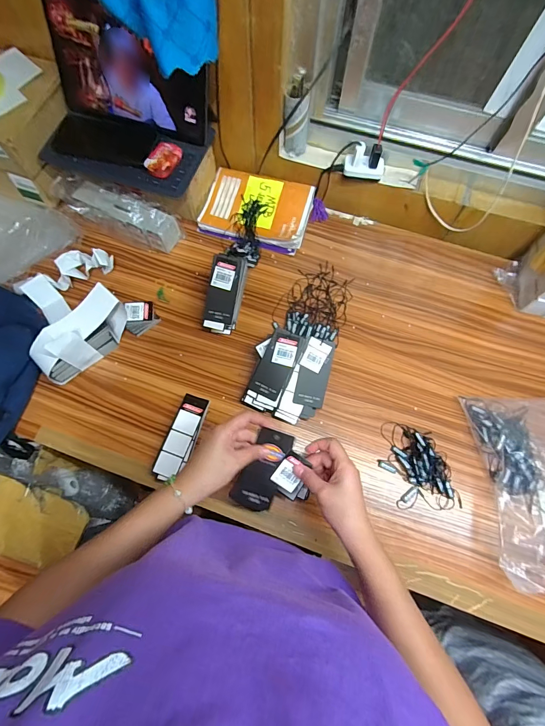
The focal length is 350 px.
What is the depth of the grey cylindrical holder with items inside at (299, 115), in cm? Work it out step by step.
Edges: (298, 68), (294, 157)
Real span: about 15.9 cm
Apparent span = sqrt((298 - 294)^2 + (157 - 68)^2) = 89 px
Distance from the camera = focal length * real span / apparent span = 350 * 15.9 / 89 = 62.5 cm
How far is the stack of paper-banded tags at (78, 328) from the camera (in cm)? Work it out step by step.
Edges: (41, 371), (122, 303)
Real span: about 17.1 cm
Apparent span = sqrt((122 - 41)^2 + (371 - 303)^2) = 106 px
Distance from the camera = focal length * real span / apparent span = 350 * 17.1 / 106 = 56.5 cm
